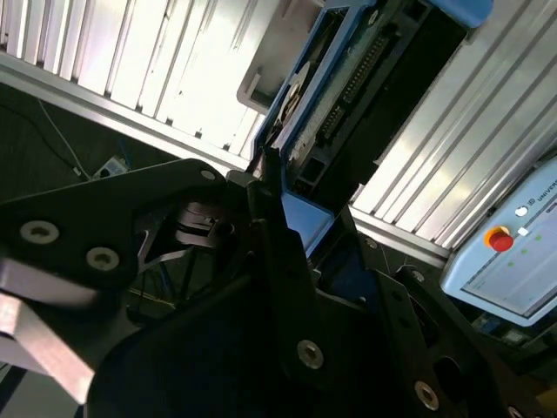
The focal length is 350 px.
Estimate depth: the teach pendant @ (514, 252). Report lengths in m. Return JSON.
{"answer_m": 0.526}
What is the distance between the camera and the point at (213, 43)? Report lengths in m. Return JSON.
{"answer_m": 0.401}
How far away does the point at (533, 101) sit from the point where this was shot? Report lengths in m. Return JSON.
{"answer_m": 0.446}
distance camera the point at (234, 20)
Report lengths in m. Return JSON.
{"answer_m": 0.389}
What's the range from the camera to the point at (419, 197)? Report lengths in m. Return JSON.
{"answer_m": 0.512}
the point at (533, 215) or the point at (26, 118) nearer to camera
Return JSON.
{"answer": "point at (533, 215)"}
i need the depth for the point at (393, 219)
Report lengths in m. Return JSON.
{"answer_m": 0.531}
